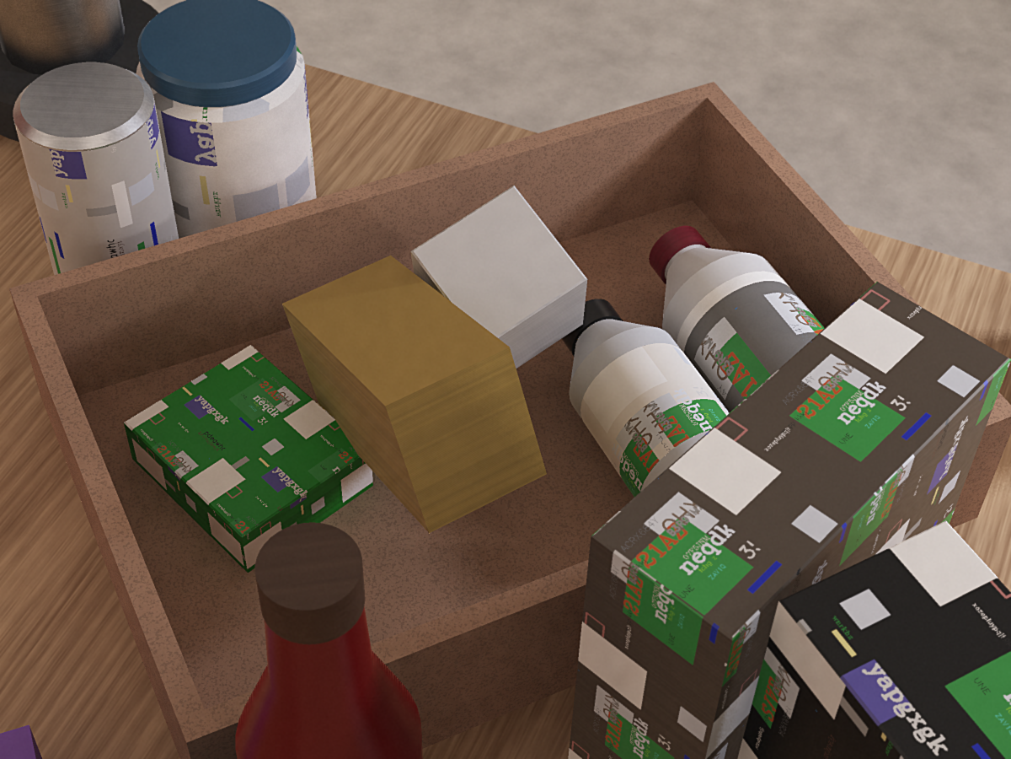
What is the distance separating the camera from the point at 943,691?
45.2cm

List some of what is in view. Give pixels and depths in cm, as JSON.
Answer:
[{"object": "cube", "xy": [506, 275], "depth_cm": 71.8}, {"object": "box", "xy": [247, 454], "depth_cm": 72.8}]

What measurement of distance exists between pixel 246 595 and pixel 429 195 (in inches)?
8.82

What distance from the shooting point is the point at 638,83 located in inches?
79.23

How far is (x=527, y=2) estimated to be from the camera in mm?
2128

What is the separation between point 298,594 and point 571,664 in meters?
0.256

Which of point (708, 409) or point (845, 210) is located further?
point (845, 210)

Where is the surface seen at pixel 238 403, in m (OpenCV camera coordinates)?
(-0.126, 0.011, 0.749)

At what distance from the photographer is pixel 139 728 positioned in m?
0.667

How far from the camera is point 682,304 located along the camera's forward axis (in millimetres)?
770

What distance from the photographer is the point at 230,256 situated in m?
0.769

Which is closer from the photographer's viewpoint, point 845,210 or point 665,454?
point 665,454

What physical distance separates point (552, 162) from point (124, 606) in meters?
0.315

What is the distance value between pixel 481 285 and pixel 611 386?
77 millimetres

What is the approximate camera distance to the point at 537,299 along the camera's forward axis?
714 mm

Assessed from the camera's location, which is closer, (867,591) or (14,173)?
(867,591)

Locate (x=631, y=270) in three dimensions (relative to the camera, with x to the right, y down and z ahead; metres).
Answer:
(0.068, -0.059, 0.857)

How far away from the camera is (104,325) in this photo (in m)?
0.763
